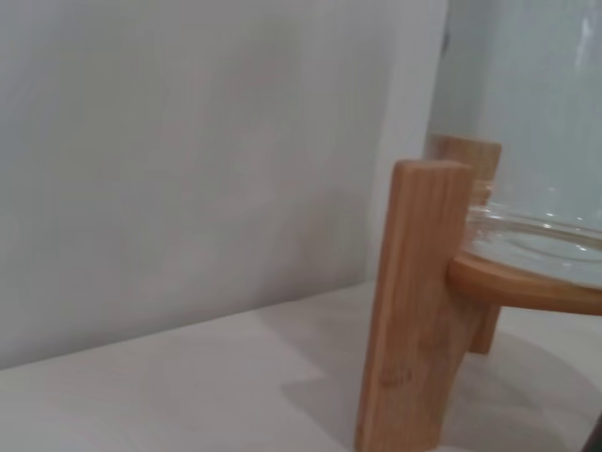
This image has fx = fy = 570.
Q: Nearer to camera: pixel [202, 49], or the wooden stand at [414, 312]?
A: the wooden stand at [414, 312]
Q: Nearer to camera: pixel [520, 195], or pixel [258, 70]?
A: pixel [520, 195]
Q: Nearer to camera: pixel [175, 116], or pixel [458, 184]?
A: pixel [458, 184]
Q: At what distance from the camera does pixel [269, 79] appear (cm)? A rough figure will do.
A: approximately 39 centimetres
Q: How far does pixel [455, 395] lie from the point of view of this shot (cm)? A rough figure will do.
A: approximately 34 centimetres
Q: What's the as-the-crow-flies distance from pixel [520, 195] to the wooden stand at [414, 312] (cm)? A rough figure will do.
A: approximately 7 centimetres
